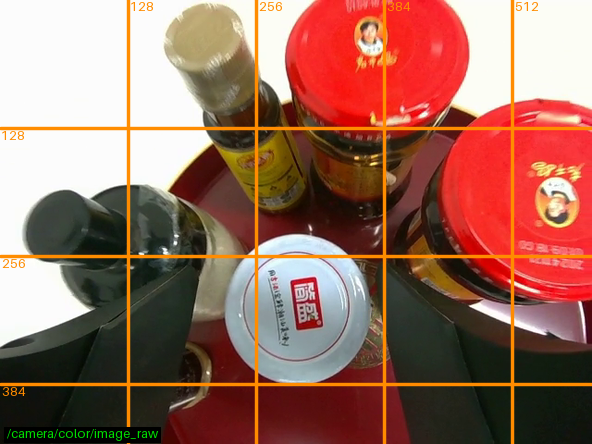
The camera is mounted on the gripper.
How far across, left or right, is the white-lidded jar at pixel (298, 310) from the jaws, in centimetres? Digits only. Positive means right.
0.5
